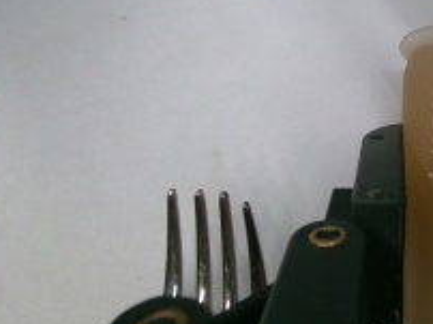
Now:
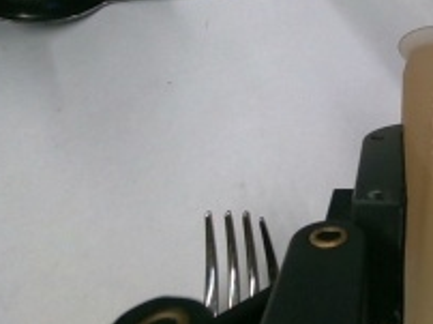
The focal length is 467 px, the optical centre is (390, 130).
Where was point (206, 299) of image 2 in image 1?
hidden
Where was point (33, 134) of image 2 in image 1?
out of view
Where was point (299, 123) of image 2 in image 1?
[291, 79]
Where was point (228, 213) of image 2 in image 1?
[200, 192]
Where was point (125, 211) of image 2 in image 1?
[60, 179]
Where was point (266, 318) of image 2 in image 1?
on the gripper
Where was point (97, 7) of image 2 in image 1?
out of view
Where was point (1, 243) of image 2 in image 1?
out of view
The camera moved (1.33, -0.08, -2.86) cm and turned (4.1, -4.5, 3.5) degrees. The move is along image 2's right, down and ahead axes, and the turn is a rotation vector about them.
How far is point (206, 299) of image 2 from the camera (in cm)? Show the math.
Match in image 1: hidden, so can't triangulate
Depth: about 13.0 cm
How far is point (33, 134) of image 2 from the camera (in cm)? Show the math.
Match in image 1: out of view, so can't triangulate
Depth: about 15.9 cm
